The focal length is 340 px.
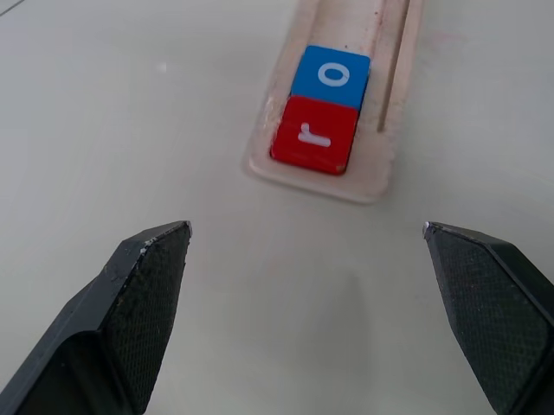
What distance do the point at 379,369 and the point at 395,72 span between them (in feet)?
0.426

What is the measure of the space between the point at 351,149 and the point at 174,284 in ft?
0.316

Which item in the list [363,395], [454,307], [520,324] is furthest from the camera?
[363,395]

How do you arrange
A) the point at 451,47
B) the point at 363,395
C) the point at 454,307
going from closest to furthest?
the point at 454,307 → the point at 363,395 → the point at 451,47

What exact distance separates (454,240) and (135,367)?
0.258 ft

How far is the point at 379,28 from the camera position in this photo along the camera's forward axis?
174mm

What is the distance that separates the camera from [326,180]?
143 millimetres

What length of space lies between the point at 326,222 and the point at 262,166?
36 millimetres

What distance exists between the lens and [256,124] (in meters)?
0.154

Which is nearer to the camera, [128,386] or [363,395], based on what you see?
[128,386]

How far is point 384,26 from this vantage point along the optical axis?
0.173 m

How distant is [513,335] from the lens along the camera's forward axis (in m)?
0.064

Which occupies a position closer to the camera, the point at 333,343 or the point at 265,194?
the point at 333,343

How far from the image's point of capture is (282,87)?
0.161 meters

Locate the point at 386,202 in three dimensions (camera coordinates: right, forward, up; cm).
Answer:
(4.5, 14.0, 0.3)

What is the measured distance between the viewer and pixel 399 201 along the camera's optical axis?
0.140m

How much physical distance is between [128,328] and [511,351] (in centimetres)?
7.3

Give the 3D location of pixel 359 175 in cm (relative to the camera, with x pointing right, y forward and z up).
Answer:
(3.5, 14.3, 1.4)

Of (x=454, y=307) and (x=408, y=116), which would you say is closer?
(x=454, y=307)

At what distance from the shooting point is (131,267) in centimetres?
6.7

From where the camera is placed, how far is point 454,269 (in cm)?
8.6

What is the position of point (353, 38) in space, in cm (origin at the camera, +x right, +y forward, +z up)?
(3.9, 17.2, 8.7)

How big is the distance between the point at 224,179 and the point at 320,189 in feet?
0.133
